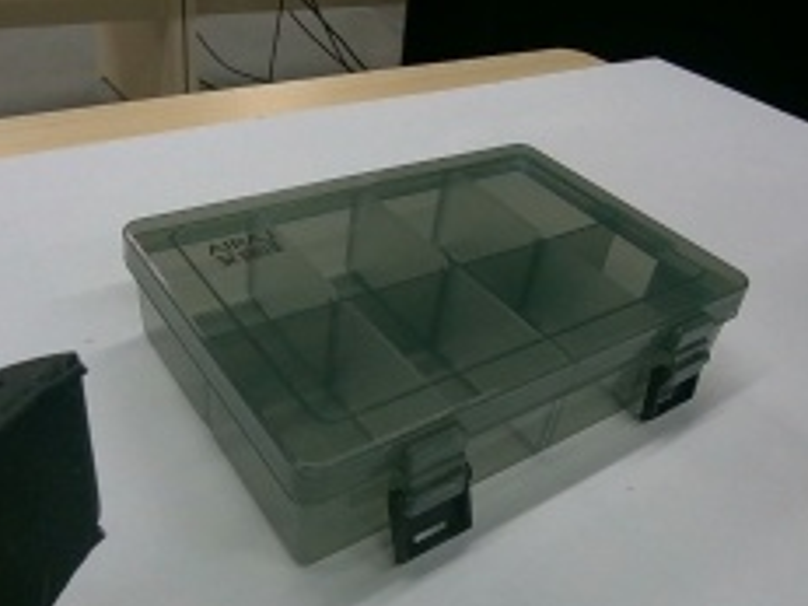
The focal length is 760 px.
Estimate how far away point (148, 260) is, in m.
0.260
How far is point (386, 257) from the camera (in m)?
0.320
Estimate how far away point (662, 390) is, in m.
0.276
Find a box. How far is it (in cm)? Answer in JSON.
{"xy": [431, 324], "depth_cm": 28.9}
